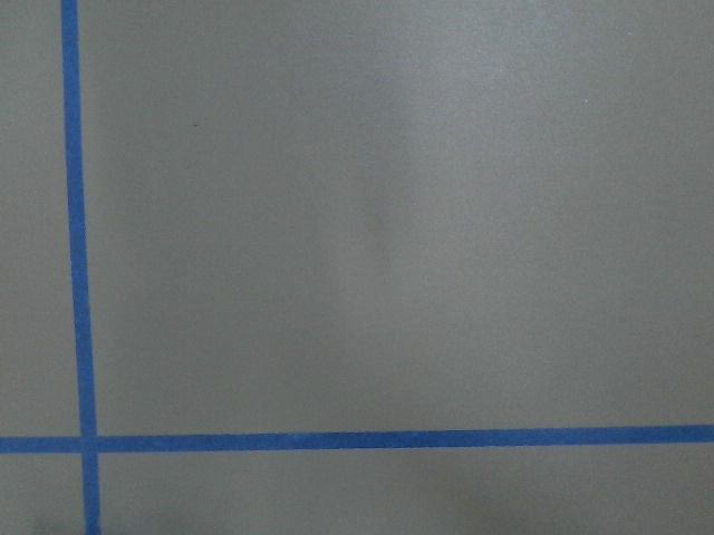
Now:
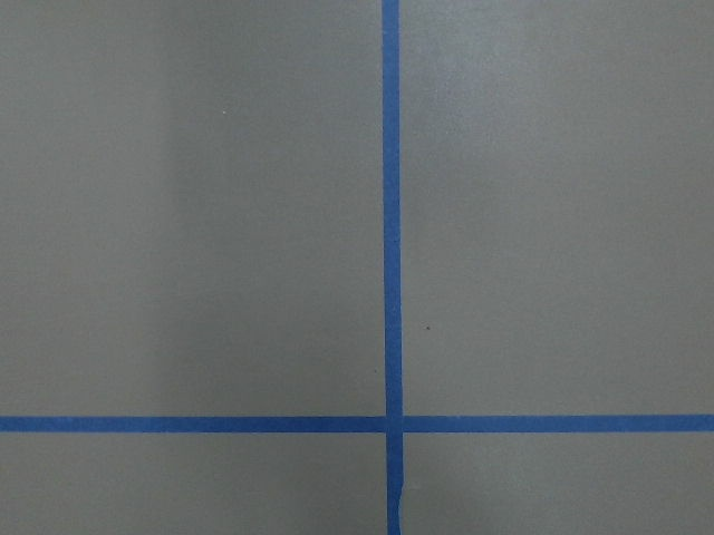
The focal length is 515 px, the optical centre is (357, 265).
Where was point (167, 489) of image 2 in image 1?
[519, 507]
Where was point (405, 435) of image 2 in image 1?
out of view
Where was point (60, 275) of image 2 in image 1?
[397, 279]
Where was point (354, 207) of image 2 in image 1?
out of view
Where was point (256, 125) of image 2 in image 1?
[614, 115]
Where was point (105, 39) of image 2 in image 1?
[444, 23]
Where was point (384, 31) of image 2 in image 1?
out of view
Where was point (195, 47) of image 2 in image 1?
[546, 31]
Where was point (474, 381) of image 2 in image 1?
out of view
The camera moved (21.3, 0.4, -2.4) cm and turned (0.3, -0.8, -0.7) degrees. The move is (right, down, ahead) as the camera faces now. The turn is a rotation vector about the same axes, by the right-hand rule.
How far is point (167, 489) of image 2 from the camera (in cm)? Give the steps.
Match in image 1: (519, 507)
Lens distortion: small
With the camera's turn undone = (519, 507) rotated by (-0.3, 0.8, 0.7) degrees = (524, 513)
Shift in x = 524 - 167 = 357 px
Pixels from centre = 524 - 357 = 167 px
Depth = (focal length * move right - pixels from centre * move ahead) / shift = (515 * 21.3 - 167 * (-2.4)) / 357 = (10969.5 - (-400.8)) / 357 = 11370.3 / 357 = 31.8 cm
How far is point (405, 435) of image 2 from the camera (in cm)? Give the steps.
Match in image 1: out of view, so can't triangulate
Depth ~ 30.9 cm
